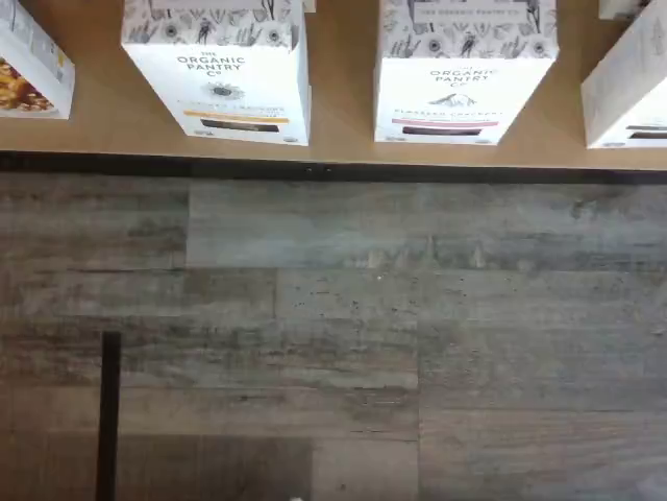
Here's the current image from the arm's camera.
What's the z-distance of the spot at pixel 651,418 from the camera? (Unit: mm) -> About 637 mm from the camera.
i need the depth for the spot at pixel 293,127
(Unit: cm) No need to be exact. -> Estimated at 57 cm.
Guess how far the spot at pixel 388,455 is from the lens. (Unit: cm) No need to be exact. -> Estimated at 63 cm.
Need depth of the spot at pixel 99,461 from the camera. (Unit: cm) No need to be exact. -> It's roughly 64 cm from the lens.
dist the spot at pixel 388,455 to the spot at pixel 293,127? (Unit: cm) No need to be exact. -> Best guess: 33 cm.
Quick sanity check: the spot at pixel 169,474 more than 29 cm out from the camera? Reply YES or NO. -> YES
